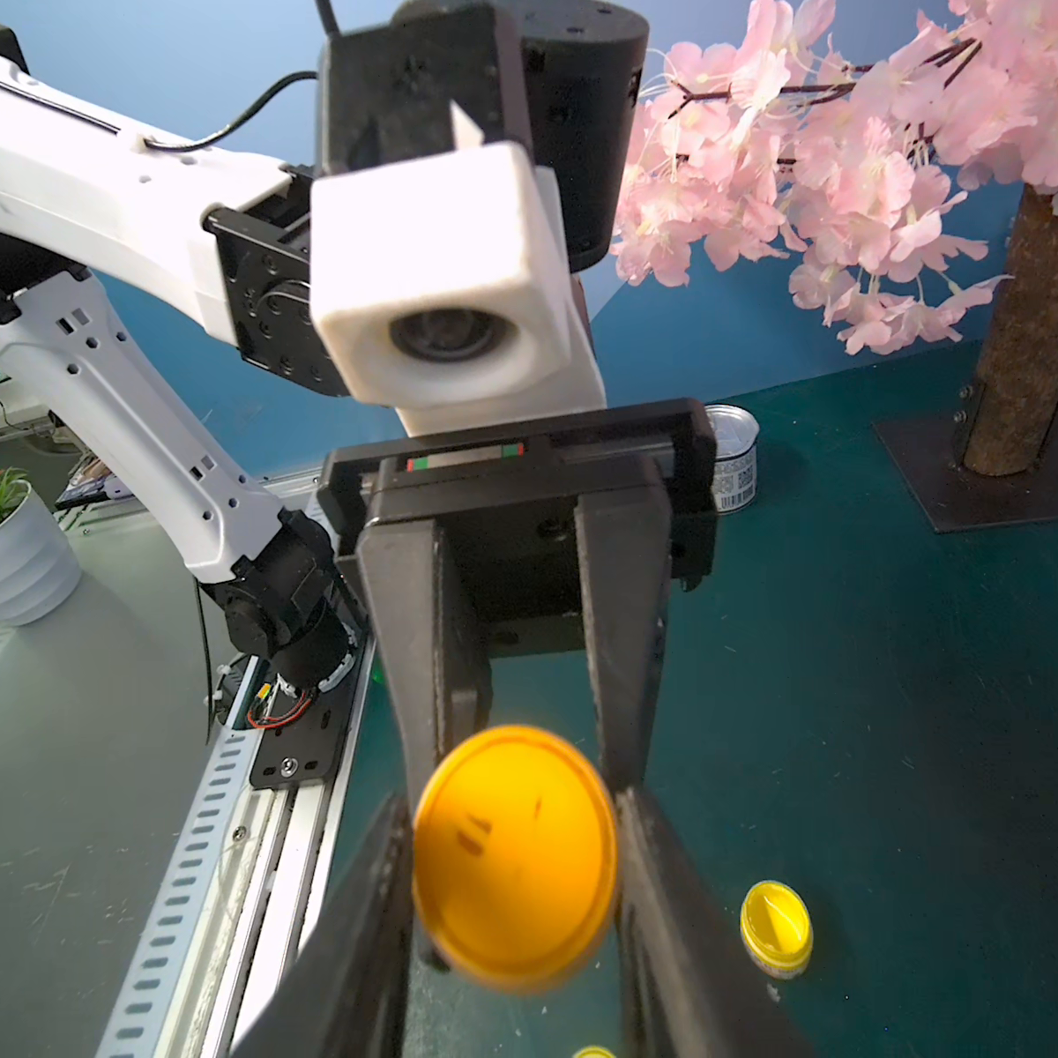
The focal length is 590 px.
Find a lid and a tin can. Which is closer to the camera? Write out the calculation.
Lid: pixel (512, 817), depth ≈ 8.9 cm
Tin can: pixel (735, 424), depth ≈ 54.9 cm
Depths: 8.9 < 54.9
Closer: lid
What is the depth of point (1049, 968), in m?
0.283
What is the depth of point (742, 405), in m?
0.668
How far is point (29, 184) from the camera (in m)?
0.257
